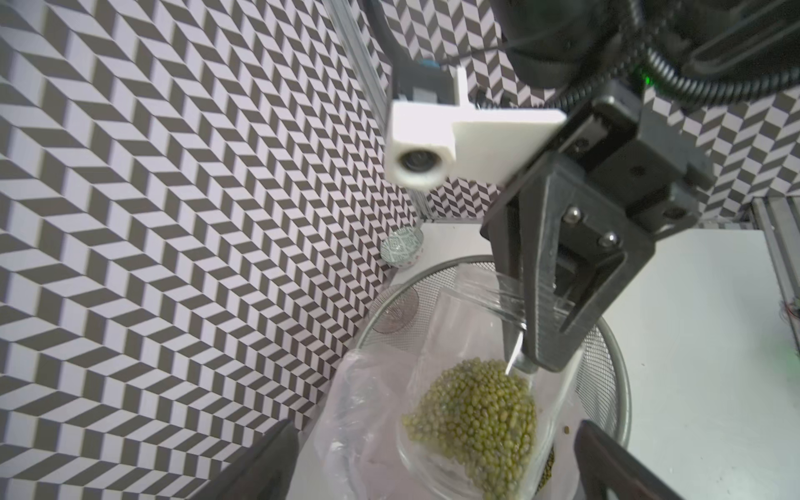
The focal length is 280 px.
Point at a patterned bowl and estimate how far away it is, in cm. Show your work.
Location: (401, 247)
Opposite edges: (381, 243), (422, 249)
Span in the image = √((422 - 381)² + (249 - 243)²) = 41 px
Real span ≈ 9.5 cm
Depth = focal length · real span / span in the image = 280 · 9.5 / 41 = 64.9 cm
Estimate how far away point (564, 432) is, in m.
0.230
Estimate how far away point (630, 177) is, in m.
0.123
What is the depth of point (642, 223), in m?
0.133
